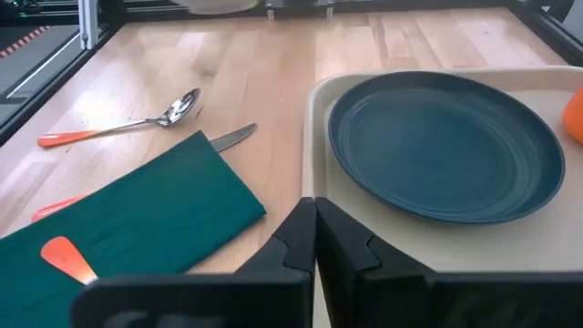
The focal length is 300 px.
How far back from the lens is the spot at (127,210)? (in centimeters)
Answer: 26.3
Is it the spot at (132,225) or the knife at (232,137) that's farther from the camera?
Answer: knife at (232,137)
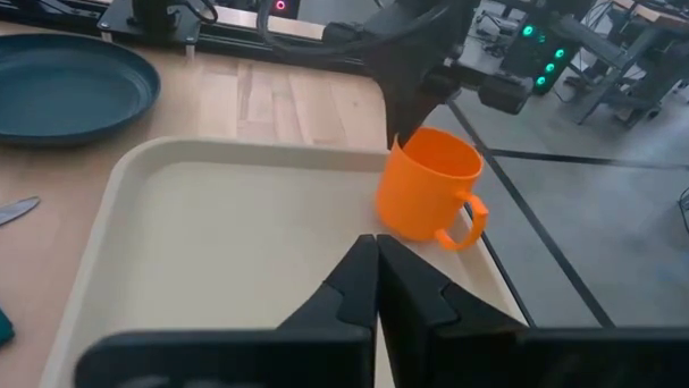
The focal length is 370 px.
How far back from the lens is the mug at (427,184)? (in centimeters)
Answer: 32.7
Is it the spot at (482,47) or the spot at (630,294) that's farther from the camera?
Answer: spot at (482,47)
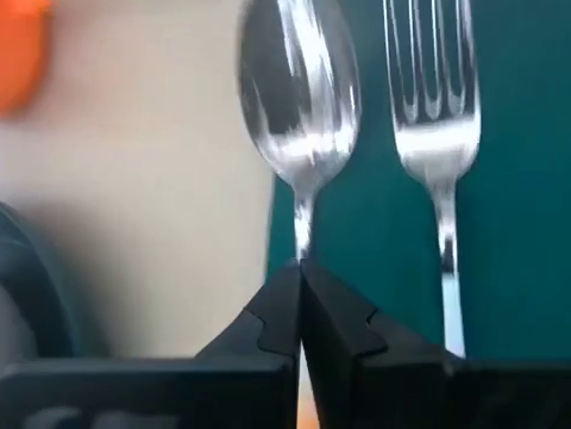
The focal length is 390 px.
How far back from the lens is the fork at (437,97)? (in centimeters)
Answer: 11.8
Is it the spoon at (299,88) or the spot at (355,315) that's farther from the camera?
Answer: spoon at (299,88)
